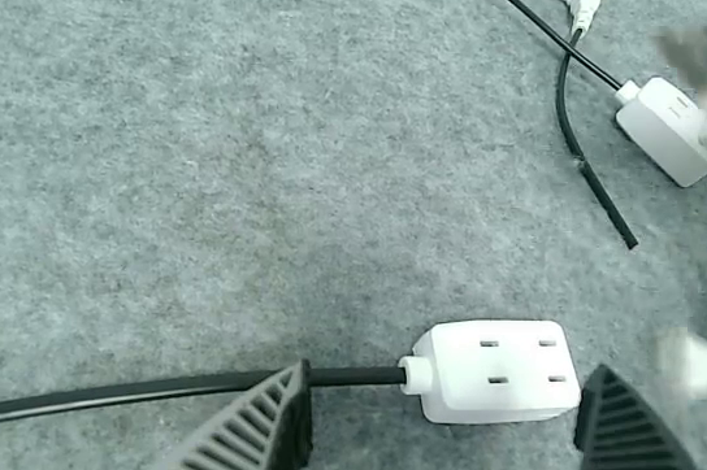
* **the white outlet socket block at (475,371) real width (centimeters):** 3.1
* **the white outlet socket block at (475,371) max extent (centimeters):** 5.6
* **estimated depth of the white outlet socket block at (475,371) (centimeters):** 17.6
